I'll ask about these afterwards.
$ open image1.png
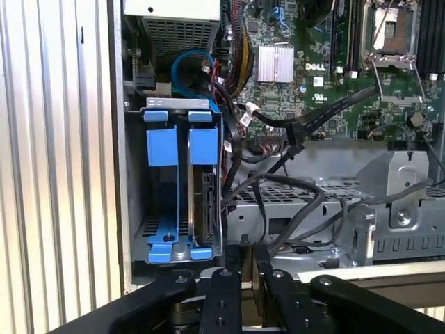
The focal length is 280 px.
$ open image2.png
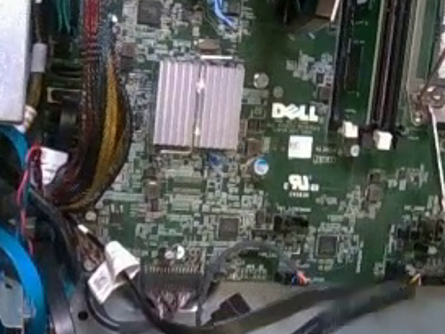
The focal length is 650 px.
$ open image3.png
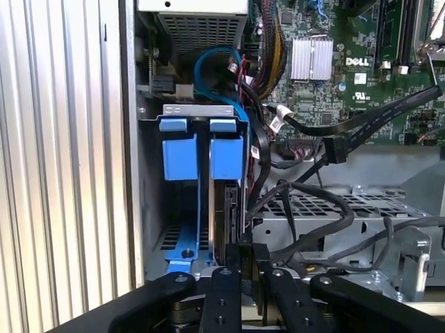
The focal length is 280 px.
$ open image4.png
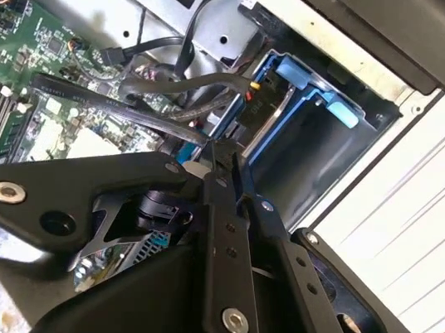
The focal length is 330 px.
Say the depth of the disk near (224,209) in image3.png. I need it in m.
Around 0.189 metres.
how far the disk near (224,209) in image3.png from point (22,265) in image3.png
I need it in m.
Around 0.313 metres.
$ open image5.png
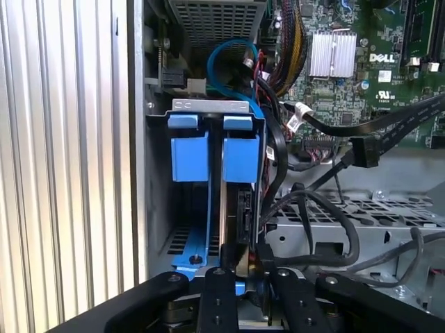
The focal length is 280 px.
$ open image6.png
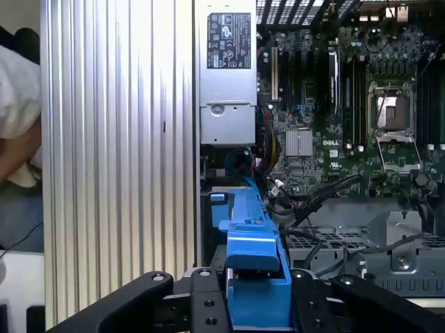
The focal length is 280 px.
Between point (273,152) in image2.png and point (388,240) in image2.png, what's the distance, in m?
Around 0.088 metres.
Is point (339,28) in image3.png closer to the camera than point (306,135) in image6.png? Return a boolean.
True
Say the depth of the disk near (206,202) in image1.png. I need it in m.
Around 0.214 metres.
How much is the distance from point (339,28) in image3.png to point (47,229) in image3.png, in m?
Around 0.417 metres.
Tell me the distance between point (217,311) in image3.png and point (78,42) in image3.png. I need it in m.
Around 0.334 metres.
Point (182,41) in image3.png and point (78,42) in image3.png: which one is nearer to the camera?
Point (182,41) in image3.png.
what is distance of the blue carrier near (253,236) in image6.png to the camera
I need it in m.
Around 0.123 metres.
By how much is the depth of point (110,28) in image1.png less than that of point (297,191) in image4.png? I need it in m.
0.049 metres.
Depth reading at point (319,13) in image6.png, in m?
Around 0.409 metres.
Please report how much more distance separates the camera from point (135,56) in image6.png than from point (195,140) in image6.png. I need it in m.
Around 0.166 metres.
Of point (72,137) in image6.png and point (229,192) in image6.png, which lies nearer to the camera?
Point (229,192) in image6.png.
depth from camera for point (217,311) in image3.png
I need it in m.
Around 0.083 metres.
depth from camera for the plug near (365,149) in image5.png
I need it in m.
Around 0.121 metres.
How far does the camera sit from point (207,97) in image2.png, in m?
Around 0.323 metres.
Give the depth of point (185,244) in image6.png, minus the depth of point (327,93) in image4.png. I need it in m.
0.309 metres.
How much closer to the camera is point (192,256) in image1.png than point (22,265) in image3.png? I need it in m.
0.136 metres.
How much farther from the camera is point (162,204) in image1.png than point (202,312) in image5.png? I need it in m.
0.263 metres.
